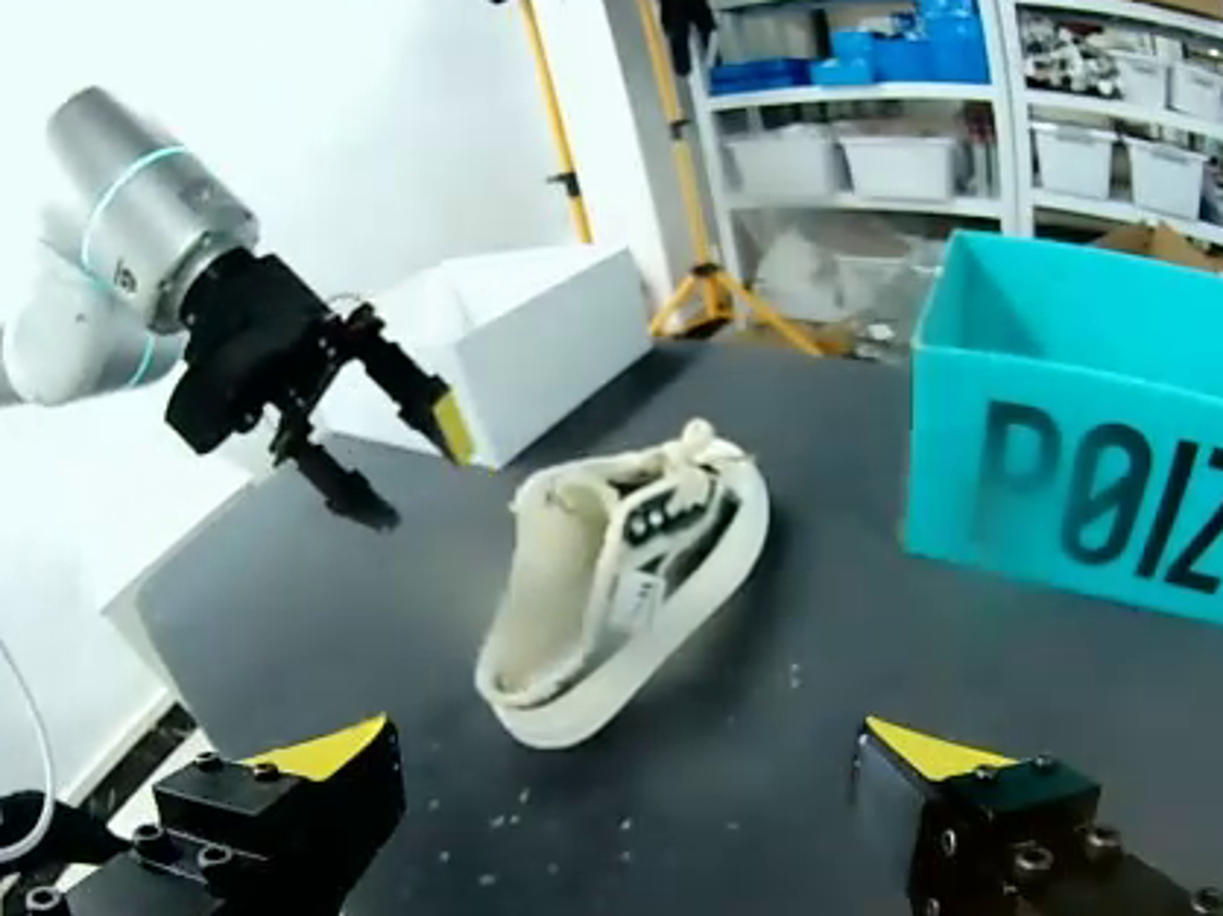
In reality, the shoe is 139 mm wide.
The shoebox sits 265 mm from the camera.
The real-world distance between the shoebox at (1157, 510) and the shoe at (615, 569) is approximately 326 mm.
